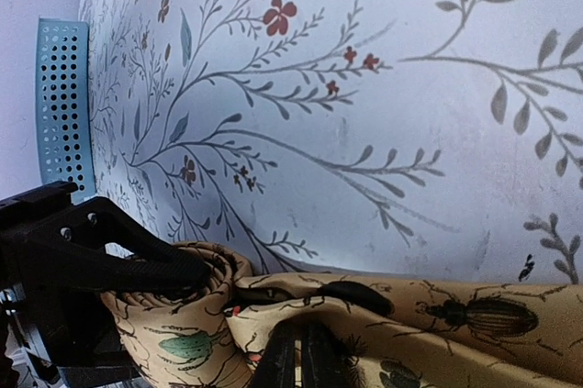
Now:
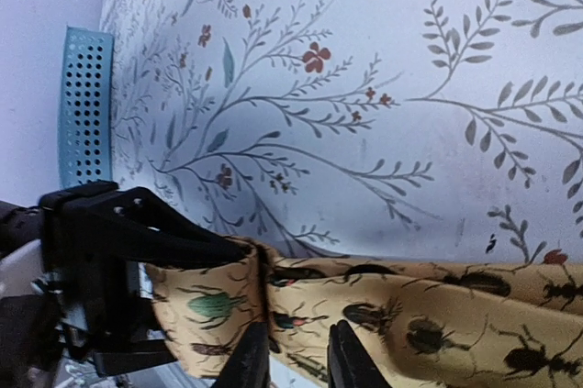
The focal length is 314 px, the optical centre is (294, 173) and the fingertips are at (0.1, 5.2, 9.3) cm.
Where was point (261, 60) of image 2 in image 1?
[218, 29]
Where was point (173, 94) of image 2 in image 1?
[137, 79]
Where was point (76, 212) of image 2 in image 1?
[15, 240]
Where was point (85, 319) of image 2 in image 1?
[47, 351]
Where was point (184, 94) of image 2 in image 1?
[146, 77]
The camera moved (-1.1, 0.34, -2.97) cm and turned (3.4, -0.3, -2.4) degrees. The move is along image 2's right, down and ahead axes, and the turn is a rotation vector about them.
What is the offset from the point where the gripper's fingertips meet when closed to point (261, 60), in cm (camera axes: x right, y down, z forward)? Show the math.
Same point in image 1: (218, 29)
Lens distortion: too large to triangulate
Depth by eye ≈ 14.7 cm
Right of the camera ≈ -1.6 cm
Down from the camera ≈ -5.5 cm
Offset = (right, down, depth) - fingertips = (-1.6, -5.5, 14.7) - (0.1, 5.2, 9.3) = (-1.7, -10.7, 5.4) cm
Between the fingers? no
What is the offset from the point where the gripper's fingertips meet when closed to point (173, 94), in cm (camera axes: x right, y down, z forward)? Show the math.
Same point in image 1: (137, 79)
Lens distortion: too large to triangulate
Depth by eye ≈ 22.8 cm
Right of the camera ≈ -9.5 cm
Down from the camera ≈ -6.2 cm
Offset = (right, down, depth) - fingertips = (-9.5, -6.2, 22.8) - (0.1, 5.2, 9.3) = (-9.6, -11.4, 13.5) cm
Between the fingers? no
